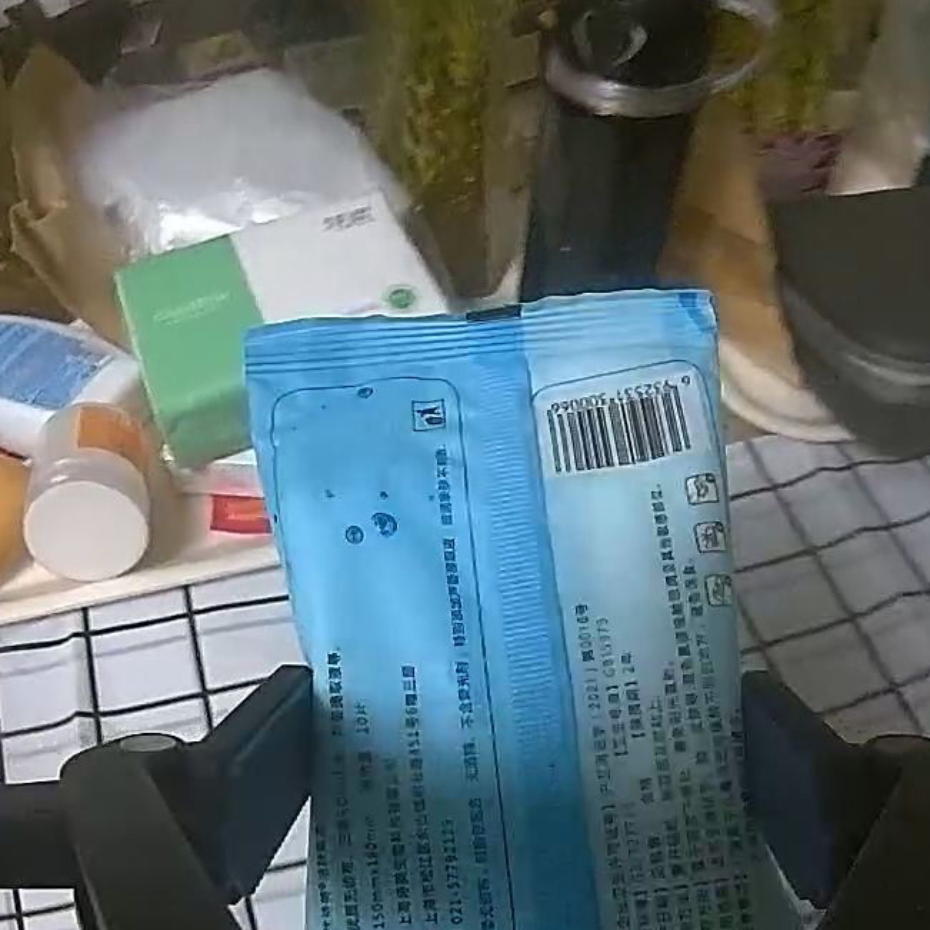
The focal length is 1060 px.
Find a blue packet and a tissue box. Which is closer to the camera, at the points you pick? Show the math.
Blue packet: pixel (493, 497), depth ≈ 16.1 cm
Tissue box: pixel (192, 305), depth ≈ 43.9 cm
Compare the depths: 16.1 < 43.9
Answer: blue packet
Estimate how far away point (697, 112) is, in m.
0.400
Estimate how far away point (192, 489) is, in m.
0.474
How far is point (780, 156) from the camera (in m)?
0.612
